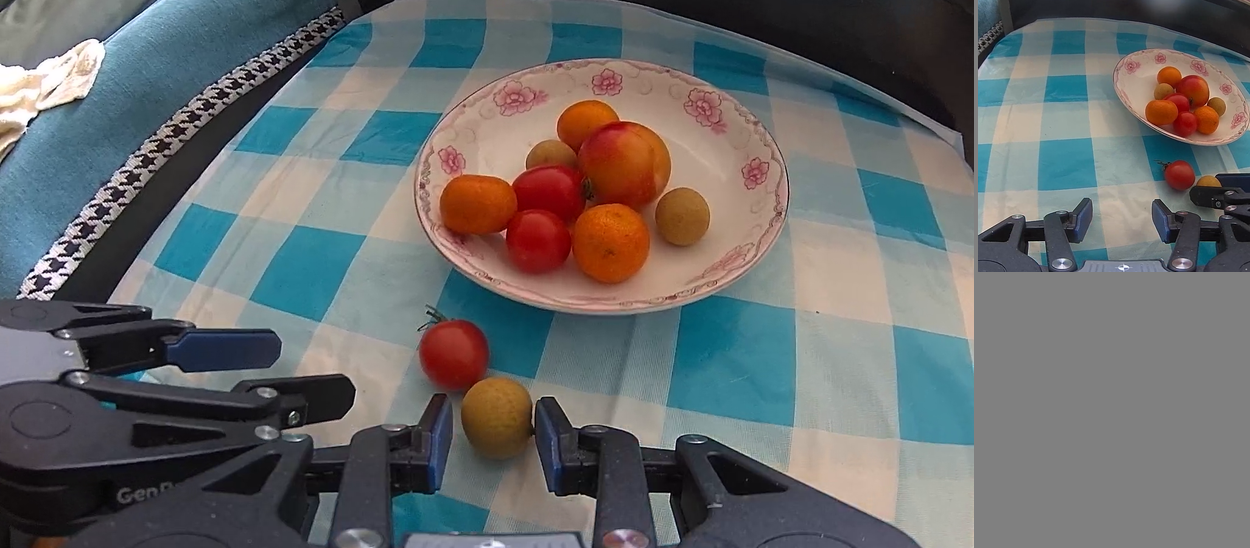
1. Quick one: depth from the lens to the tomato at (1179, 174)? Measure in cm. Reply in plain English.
It's about 18.0cm away.
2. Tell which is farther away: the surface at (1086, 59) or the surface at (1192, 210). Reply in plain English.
I think the surface at (1086, 59).
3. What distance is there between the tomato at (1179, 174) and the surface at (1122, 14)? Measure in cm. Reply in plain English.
roughly 29.2cm
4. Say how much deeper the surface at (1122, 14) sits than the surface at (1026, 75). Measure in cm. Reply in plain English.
Around 4.5cm deeper.
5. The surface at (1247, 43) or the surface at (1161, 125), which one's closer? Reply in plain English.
The surface at (1161, 125), by the look of it.
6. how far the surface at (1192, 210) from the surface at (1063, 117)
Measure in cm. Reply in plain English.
Straight line: 17.4cm.
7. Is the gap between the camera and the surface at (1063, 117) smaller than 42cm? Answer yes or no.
Yes
